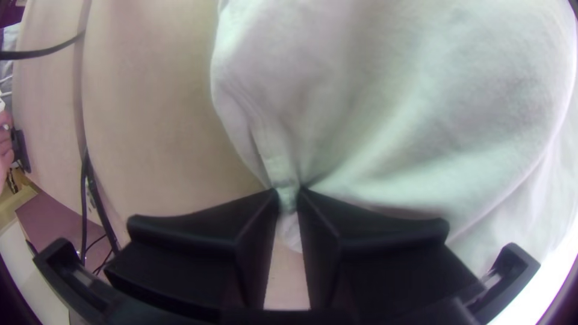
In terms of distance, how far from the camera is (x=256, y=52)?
0.085m

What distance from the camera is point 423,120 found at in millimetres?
89

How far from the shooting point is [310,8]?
0.262ft

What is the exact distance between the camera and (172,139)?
9.9cm

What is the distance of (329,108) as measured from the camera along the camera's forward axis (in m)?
0.094

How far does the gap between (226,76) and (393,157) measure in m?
0.089

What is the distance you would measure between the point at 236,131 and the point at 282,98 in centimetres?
2.7

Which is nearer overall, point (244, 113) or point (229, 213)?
point (229, 213)

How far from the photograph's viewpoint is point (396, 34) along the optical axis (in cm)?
8.4

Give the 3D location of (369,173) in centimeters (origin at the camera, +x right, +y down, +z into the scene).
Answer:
(4.0, 1.8, 9.8)

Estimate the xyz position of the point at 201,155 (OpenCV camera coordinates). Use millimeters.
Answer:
(-46, 9, 101)

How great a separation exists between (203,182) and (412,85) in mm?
121

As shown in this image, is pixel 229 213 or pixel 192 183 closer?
pixel 229 213

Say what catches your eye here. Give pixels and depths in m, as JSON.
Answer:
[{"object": "shirt", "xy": [386, 109], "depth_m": 0.093}]

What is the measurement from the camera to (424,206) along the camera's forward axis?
0.098 m

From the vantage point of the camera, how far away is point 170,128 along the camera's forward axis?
0.097m

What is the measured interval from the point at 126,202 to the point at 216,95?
0.110 meters
